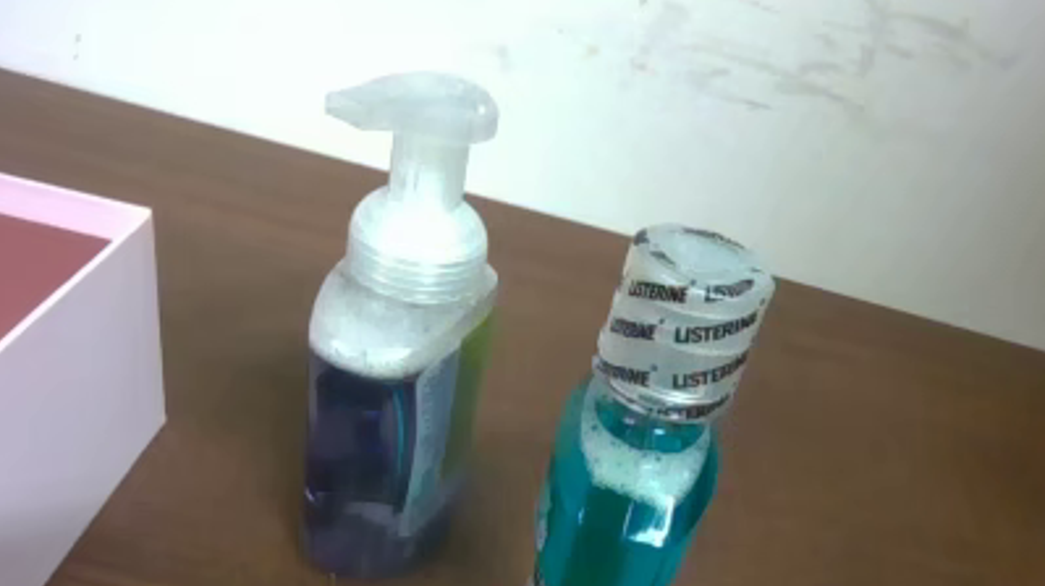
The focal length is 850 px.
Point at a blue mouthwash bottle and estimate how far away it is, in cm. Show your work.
Location: (635, 461)
Opposite edges: (537, 508), (685, 551)
Apparent size = √((685 - 537)² + (551 - 508)²) = 154 px
Physical size ≈ 3.6 cm
Depth = focal length · physical size / apparent size = 850 · 3.6 / 154 = 19.9 cm
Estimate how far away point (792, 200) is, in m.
0.600
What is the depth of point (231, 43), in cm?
54.3
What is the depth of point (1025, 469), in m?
0.506
